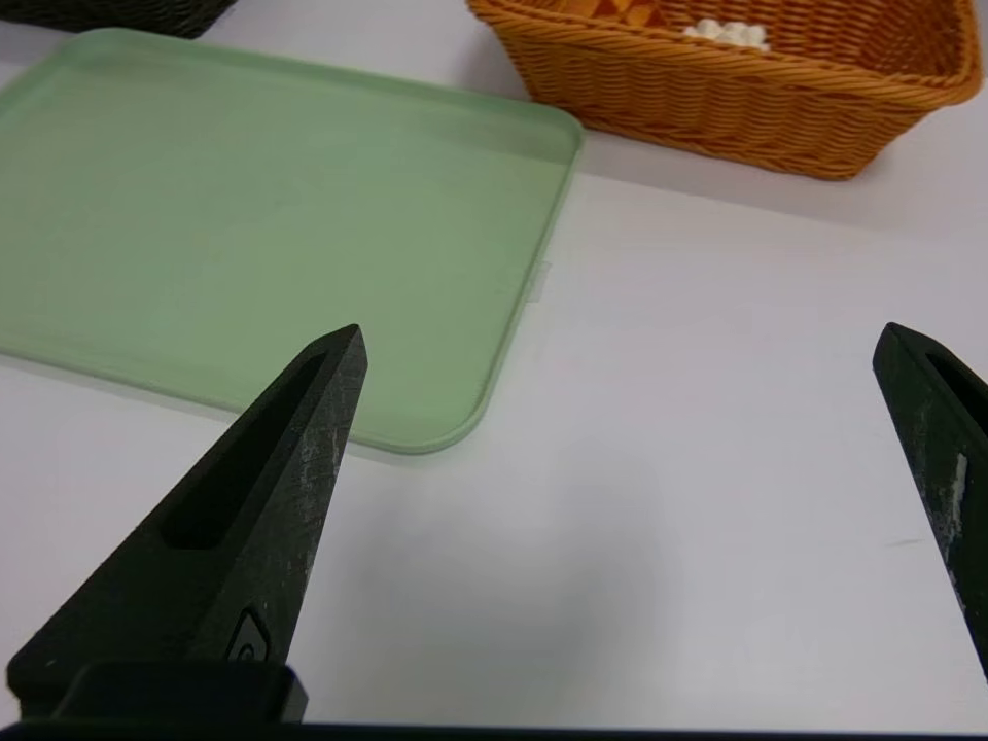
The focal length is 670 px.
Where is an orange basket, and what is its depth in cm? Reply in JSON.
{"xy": [799, 106], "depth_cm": 37.3}
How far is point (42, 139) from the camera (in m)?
0.420
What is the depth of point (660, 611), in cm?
27.2
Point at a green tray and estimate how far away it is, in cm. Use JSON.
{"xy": [200, 202], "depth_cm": 39.2}
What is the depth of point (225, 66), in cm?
47.1
